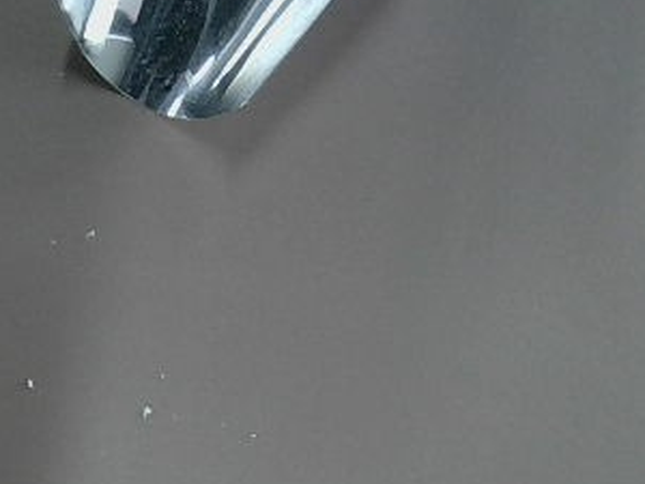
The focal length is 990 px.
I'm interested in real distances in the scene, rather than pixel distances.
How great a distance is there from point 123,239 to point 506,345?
0.431 feet

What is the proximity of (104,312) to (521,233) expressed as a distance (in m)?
0.14

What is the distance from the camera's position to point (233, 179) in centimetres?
33.1

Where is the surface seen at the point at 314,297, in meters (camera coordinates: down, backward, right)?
(0.019, -0.332, -0.003)

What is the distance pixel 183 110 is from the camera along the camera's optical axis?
1.034ft

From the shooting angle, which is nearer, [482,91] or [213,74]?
[213,74]

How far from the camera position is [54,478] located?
1.057 feet

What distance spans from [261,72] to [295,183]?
1.59 inches

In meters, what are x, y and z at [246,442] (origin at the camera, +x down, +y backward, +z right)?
(0.067, -0.329, -0.025)

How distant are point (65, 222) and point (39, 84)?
4.7cm

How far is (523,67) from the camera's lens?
1.118ft

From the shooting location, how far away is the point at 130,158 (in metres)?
0.33

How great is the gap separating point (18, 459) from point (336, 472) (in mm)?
107

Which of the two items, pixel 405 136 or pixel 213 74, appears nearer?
pixel 213 74

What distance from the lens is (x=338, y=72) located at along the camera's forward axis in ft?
1.10

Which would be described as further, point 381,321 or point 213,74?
point 381,321

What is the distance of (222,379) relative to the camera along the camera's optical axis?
32.9 cm

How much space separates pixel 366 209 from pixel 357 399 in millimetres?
63

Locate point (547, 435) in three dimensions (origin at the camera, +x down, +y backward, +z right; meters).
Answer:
(0.064, -0.338, 0.074)

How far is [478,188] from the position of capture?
33.8 cm

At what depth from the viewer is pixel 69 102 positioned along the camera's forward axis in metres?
0.33
